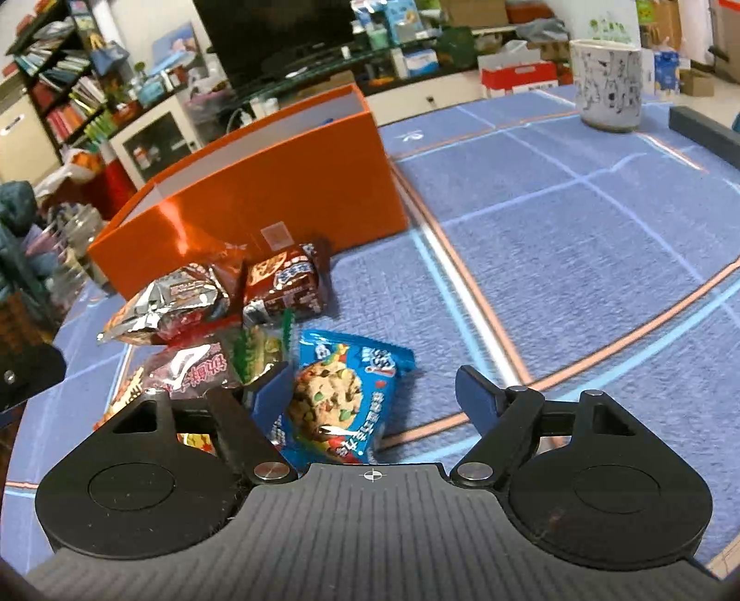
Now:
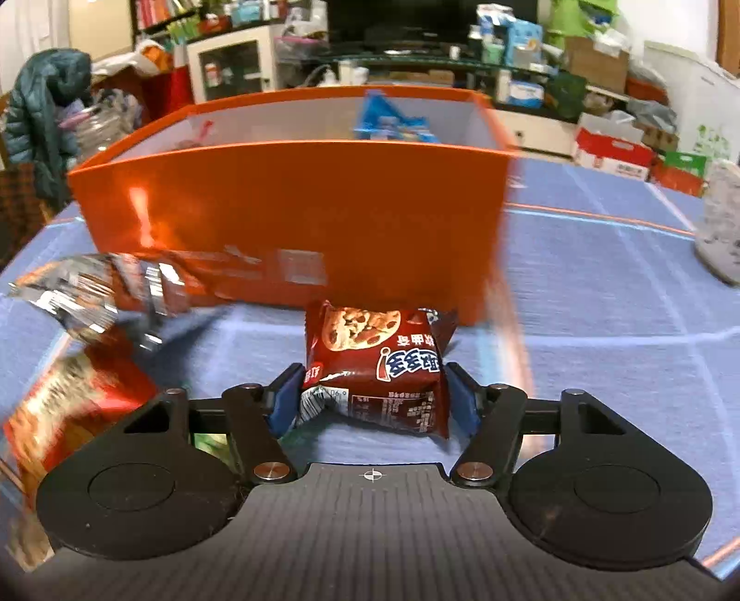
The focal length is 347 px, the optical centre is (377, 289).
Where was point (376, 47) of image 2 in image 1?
[275, 77]
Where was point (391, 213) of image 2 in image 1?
[314, 177]
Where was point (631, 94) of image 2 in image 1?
[515, 21]
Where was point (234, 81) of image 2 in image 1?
[163, 156]
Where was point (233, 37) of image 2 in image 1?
[148, 117]
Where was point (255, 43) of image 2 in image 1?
[169, 114]
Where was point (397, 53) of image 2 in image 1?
[296, 73]
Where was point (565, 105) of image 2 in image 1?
[460, 57]
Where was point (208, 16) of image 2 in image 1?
[118, 107]
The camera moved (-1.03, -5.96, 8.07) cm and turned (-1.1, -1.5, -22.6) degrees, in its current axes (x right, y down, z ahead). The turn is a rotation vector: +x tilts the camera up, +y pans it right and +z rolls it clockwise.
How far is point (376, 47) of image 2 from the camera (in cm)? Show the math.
Match in image 1: (275, 77)
Lens distortion: too large to triangulate
Depth by eye: about 132.6 cm
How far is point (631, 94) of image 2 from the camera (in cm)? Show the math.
Match in image 1: (515, 21)
Lens distortion: too large to triangulate
Depth by eye: about 109.7 cm
